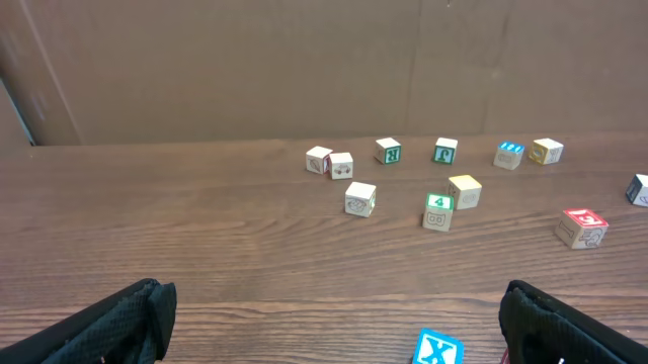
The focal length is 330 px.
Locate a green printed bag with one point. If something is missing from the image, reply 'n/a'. n/a
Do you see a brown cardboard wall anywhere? Yes.
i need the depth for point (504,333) About 0.091 metres.
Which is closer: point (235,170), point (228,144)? Point (235,170).
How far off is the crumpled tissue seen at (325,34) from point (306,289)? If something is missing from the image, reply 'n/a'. n/a
